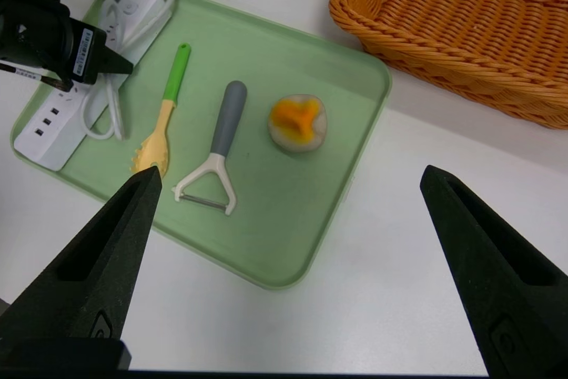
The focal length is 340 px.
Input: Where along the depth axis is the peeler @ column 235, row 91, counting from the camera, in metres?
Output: It's about 0.365 metres away.
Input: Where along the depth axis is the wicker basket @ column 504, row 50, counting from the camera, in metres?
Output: It's about 0.349 metres away.
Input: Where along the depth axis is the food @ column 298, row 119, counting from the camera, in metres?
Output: It's about 0.323 metres away.
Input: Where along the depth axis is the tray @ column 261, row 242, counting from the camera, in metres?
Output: It's about 0.344 metres away.
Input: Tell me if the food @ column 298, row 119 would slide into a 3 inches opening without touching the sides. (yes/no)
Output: yes
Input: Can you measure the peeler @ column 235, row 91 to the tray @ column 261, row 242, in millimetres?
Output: I get 162 millimetres.
